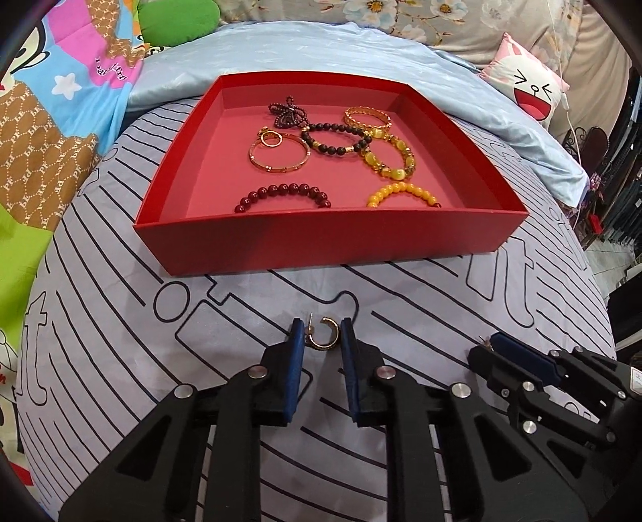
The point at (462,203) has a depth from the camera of 192mm.
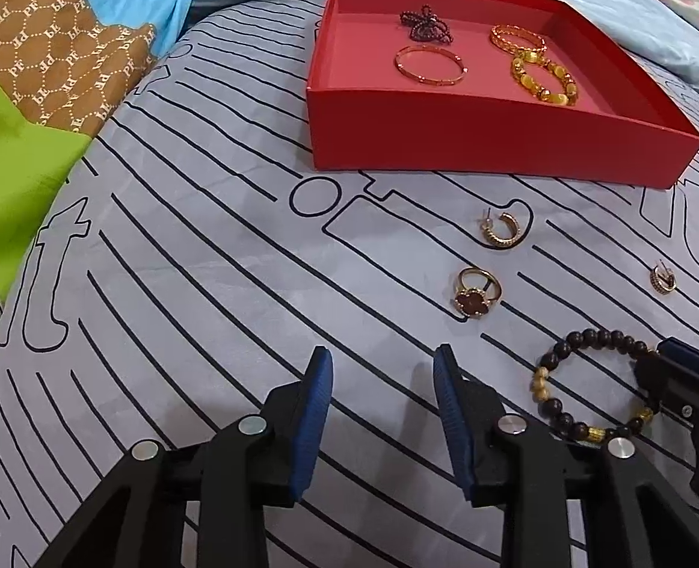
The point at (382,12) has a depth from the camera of 286mm.
